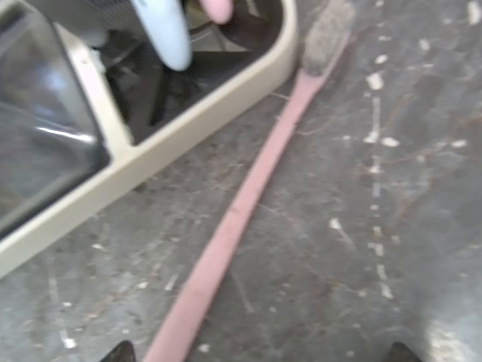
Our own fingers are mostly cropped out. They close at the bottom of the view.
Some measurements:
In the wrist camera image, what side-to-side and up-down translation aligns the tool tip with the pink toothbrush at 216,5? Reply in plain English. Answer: Jog 1.6 cm to the left and 9.5 cm up.
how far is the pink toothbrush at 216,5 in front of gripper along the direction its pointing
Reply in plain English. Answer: 4.0 cm in the pointing direction.
